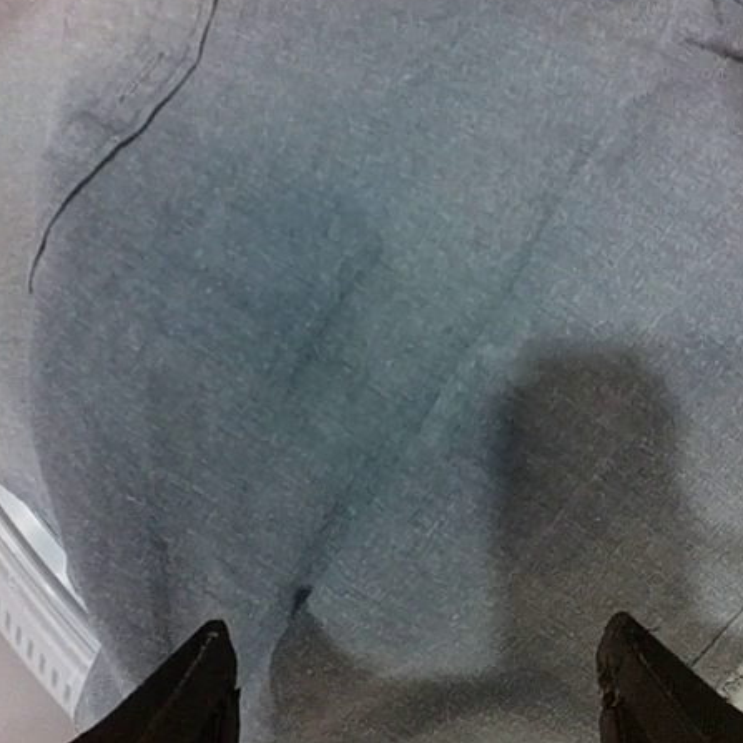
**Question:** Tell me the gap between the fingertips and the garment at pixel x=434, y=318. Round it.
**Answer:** 7 cm.

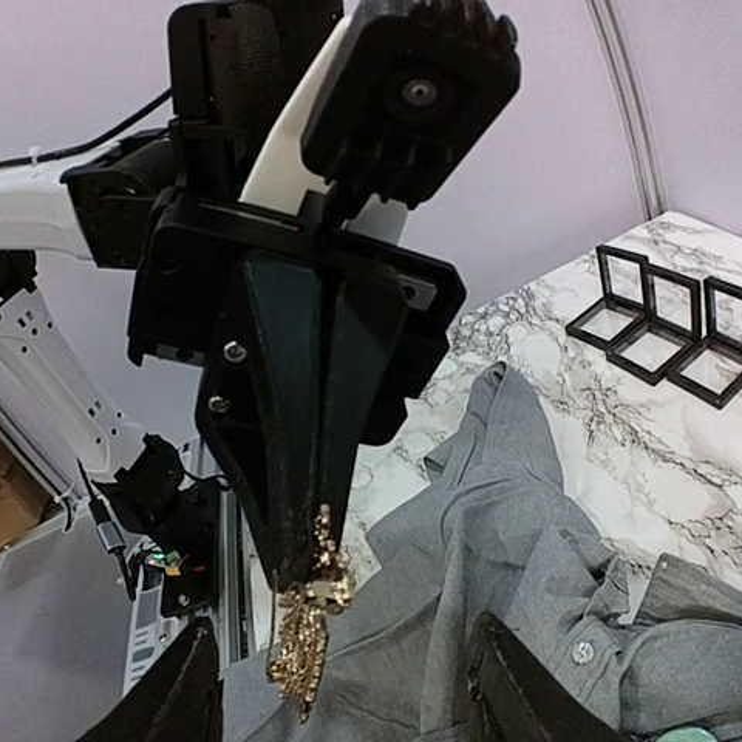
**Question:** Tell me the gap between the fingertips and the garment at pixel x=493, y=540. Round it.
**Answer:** 30 cm.

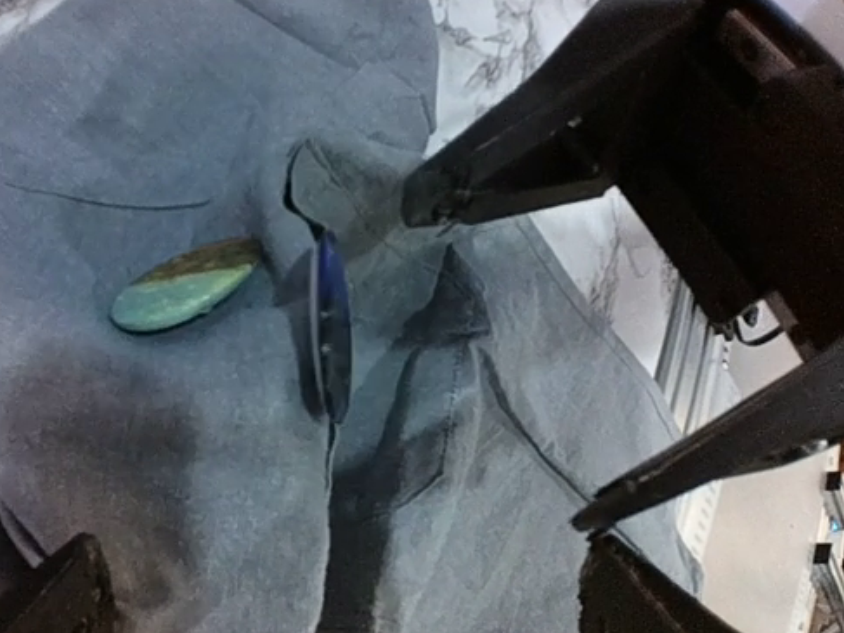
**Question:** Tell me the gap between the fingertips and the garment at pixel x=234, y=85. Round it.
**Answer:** 19 cm.

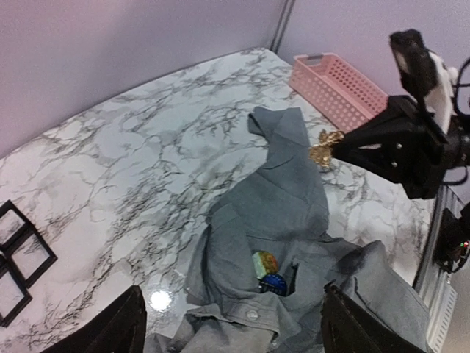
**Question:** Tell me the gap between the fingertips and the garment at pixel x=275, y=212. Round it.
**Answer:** 31 cm.

